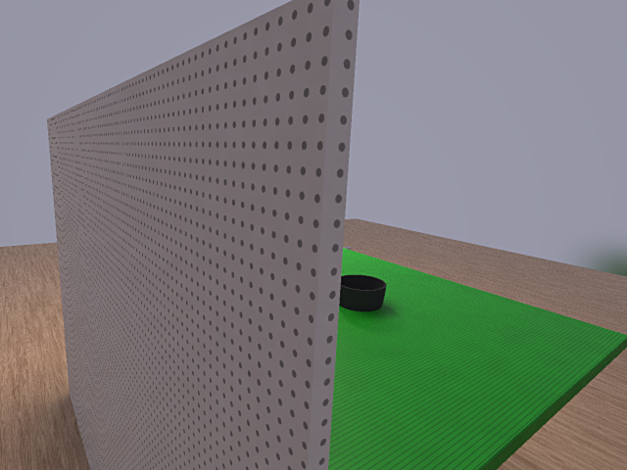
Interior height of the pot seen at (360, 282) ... 2.3 inches
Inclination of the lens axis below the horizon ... 11°
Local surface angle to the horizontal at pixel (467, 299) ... 0°
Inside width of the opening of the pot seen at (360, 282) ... 5.1 inches
